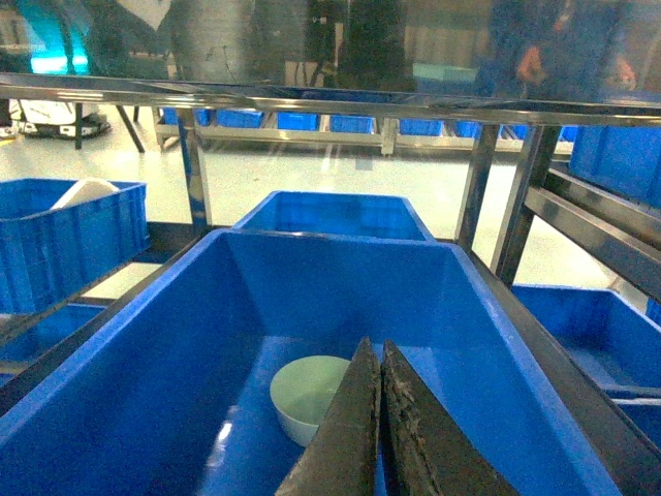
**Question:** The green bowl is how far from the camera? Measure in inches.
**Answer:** Estimated at 20.4 inches.

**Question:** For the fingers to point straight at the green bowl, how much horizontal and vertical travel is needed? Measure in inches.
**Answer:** 2.1 inches to the left and 13.4 inches down to line up with the green bowl.

